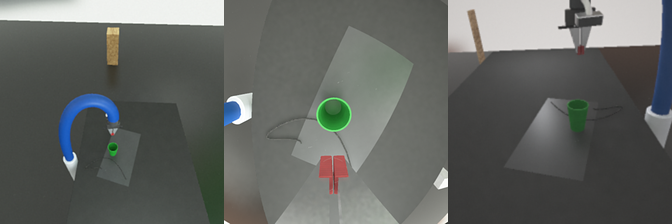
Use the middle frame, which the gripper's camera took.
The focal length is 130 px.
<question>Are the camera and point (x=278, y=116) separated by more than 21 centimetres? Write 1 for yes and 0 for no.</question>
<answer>1</answer>
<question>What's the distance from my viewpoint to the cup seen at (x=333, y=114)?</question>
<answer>In this image, the depth of the cup seen at (x=333, y=114) is roughly 13.5 inches.</answer>
